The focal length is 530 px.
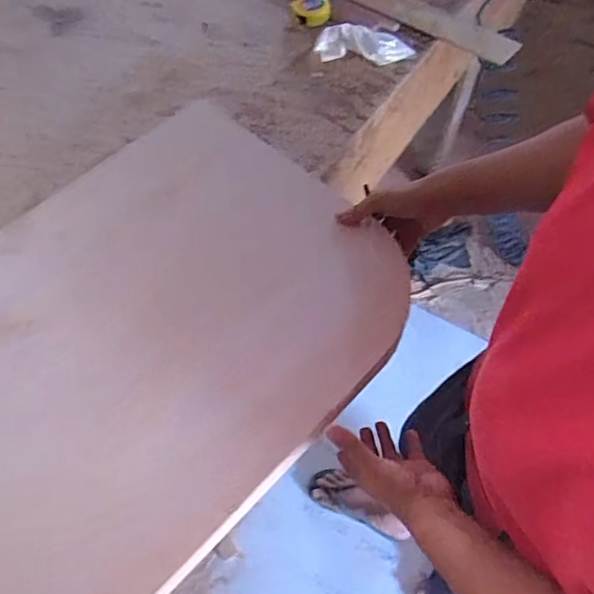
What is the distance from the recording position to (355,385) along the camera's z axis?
62.6cm

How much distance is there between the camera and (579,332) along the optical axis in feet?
0.989

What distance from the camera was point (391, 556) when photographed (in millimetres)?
1268

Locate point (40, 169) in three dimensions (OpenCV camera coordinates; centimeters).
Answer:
(-42.0, -20.9, 85.1)

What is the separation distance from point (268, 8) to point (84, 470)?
875 mm

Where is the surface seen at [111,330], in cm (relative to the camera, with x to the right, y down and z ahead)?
(-24.1, 4.3, 68.4)

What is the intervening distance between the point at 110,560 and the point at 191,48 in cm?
86.2

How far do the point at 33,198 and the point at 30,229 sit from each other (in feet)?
0.387

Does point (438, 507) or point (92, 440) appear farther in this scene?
point (92, 440)

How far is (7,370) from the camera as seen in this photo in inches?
25.51

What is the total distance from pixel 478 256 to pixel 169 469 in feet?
4.266

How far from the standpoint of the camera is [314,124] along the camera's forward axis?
2.922 feet

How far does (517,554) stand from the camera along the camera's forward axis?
1.551ft

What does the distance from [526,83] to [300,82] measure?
4.873 ft

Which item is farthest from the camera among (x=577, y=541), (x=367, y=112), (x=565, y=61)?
(x=565, y=61)

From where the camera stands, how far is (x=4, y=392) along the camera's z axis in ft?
2.096

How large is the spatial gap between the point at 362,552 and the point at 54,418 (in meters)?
0.911

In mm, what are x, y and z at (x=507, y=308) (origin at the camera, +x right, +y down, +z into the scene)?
(159, 9, 408)

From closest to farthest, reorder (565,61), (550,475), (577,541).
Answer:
1. (577,541)
2. (550,475)
3. (565,61)

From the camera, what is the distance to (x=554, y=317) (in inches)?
12.89

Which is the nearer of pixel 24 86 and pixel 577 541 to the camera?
pixel 577 541

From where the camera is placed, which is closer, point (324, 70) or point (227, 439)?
point (227, 439)

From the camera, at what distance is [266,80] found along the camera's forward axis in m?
0.938
